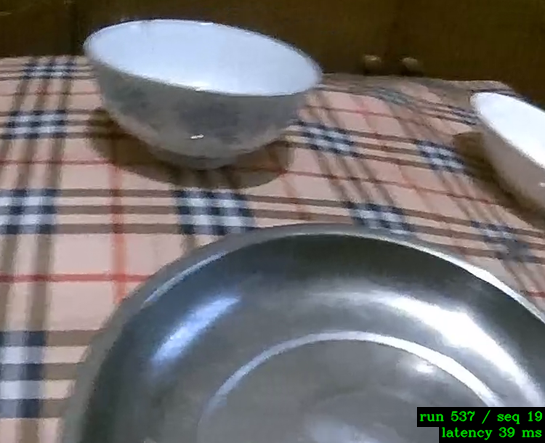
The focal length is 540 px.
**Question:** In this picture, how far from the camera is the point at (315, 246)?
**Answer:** 22.3 centimeters.

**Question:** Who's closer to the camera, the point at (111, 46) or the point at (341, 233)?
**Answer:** The point at (341, 233).

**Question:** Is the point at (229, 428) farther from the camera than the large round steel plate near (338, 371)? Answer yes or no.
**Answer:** No.

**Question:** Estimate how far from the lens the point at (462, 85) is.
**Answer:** 65.8 centimeters.

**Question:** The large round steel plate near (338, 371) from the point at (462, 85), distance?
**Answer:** 55.6 centimeters.

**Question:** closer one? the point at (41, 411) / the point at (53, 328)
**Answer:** The point at (41, 411).

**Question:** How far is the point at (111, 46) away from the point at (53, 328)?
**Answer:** 18.5 centimeters.

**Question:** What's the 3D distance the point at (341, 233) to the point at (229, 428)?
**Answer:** 9.3 centimeters.

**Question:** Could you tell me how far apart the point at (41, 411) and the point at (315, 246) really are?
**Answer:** 12.5 centimeters.

